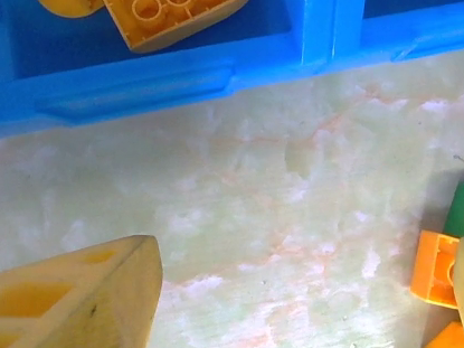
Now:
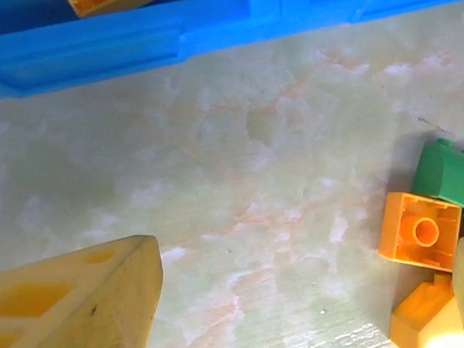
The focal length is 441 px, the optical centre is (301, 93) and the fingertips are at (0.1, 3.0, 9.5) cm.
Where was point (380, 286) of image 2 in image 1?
[411, 323]
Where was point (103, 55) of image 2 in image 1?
[155, 92]
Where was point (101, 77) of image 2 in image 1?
[149, 109]
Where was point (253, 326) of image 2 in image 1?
out of view
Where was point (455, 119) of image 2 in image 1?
out of view
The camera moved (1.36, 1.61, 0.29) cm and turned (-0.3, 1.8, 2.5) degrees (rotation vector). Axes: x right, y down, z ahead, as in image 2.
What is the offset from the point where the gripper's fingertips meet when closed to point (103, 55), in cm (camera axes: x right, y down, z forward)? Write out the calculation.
Match in image 1: (155, 92)
Lens distortion: small
With the camera's turn undone = (155, 92) rotated by (0.3, -1.8, -2.5) degrees = (140, 96)
Parallax in y = 96 - 55 = 41 px
Pixels from centre = 96 - 93 = 3 px
Depth = (focal length · move down - pixels from centre · move ahead) / parallax = (441 · 1.61 - 3 · 0.29) / 41 = (710.01 - 0.87) / 41 = 709.14 / 41 = 17.3 cm
Right of the camera = (x - centre x) · depth / focal length = (103 - 301) · 17.3 / 441 = -7.8 cm
Down from the camera = (y - centre y) · depth / focal length = (55 - 93) · 17.3 / 441 = -1.5 cm
Offset = (right, down, depth) - fingertips = (-7.8, -1.5, 17.3) - (0.1, 3.0, 9.5) = (-7.9, -4.5, 7.8) cm
Between the fingers? no
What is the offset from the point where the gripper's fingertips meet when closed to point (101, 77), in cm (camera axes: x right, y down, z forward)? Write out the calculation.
Match in image 1: (149, 109)
Lens distortion: small
With the camera's turn undone = (149, 109) rotated by (0.3, -1.8, -2.5) degrees = (134, 114)
Parallax in y = 114 - 77 = 37 px
Pixels from centre = 114 - 93 = 21 px
Depth = (focal length · move down - pixels from centre · move ahead) / parallax = (441 · 1.61 - 21 · 0.29) / 37 = (710.01 - 6.09) / 37 = 703.92 / 37 = 19.0 cm
Right of the camera = (x - centre x) · depth / focal length = (101 - 301) · 19.0 / 441 = -8.6 cm
Down from the camera = (y - centre y) · depth / focal length = (77 - 93) · 19.0 / 441 = -0.7 cm
Offset = (right, down, depth) - fingertips = (-8.6, -0.7, 19.0) - (0.1, 3.0, 9.5) = (-8.7, -3.7, 9.5) cm
Between the fingers? no
